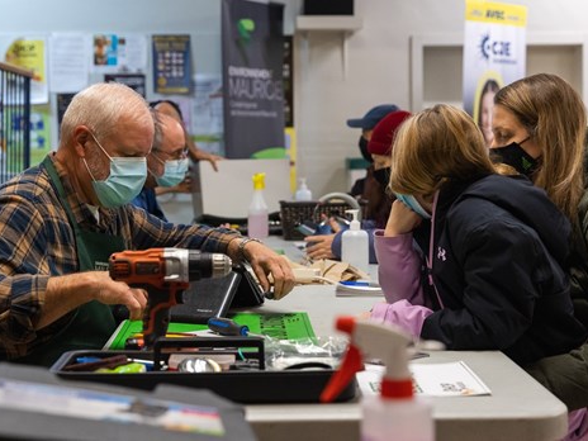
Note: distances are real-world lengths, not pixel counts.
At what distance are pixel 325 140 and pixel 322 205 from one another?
7.80 feet

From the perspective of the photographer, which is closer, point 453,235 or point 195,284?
point 453,235

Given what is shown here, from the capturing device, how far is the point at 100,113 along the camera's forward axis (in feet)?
6.99

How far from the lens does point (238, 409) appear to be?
2.87 feet

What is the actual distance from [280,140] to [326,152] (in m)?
0.50

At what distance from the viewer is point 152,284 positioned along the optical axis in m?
1.48

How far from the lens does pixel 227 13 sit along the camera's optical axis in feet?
19.3

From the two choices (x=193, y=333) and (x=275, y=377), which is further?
(x=193, y=333)

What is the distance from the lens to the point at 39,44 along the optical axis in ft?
20.2

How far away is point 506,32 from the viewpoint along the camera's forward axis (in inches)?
235

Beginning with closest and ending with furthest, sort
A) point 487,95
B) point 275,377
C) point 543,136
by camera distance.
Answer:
1. point 275,377
2. point 543,136
3. point 487,95

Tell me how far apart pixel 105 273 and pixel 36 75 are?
15.8 feet

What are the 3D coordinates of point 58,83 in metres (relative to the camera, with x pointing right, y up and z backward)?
(-1.65, 0.96, -6.22)

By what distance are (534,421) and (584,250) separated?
37.7 inches

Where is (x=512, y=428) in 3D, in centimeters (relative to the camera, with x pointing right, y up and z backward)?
(31, -29, -126)

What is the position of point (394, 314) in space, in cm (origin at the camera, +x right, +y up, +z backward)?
(21, -19, -184)

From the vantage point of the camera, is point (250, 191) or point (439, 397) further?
point (250, 191)

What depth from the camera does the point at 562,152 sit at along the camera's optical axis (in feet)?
7.30

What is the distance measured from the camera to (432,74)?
6755 millimetres

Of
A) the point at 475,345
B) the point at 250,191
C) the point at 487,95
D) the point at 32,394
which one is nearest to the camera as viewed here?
the point at 32,394

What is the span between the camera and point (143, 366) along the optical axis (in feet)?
4.55

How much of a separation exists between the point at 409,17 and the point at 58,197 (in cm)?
492

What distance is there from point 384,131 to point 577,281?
1.84m
